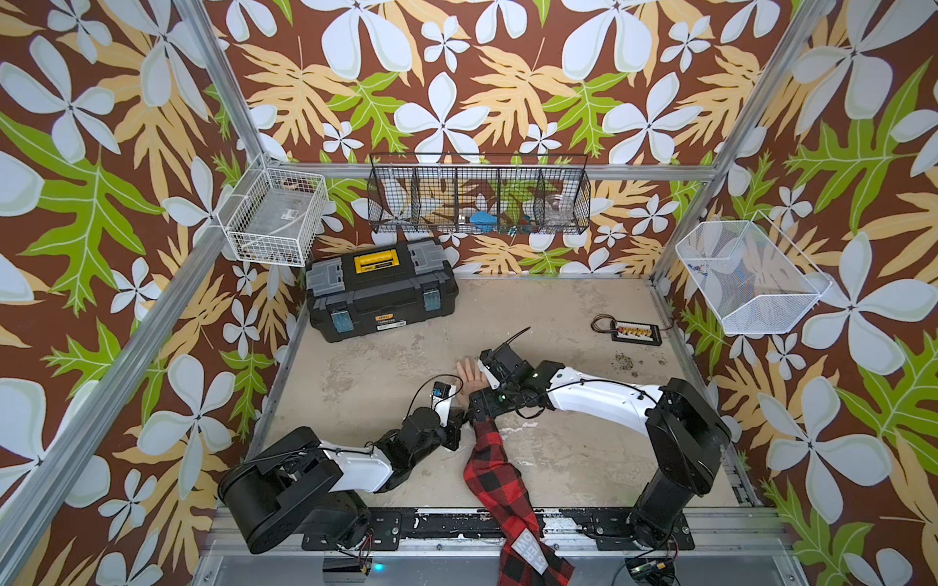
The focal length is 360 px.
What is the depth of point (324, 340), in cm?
105.5
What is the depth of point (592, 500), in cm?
80.1
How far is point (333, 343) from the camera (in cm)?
106.3
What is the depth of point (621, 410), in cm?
51.8
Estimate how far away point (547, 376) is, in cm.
63.6
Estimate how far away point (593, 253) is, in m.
1.204
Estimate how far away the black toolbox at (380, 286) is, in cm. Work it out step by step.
Actual size ~ 24.4 cm
Opposite edges: (372, 246), (388, 327)
Apparent size = sqrt((388 - 372)**2 + (327 - 246)**2) = 83 px
Distance from the camera = focal length * actual size / apparent size = 360 * 24.4 / 83 = 105.8 cm
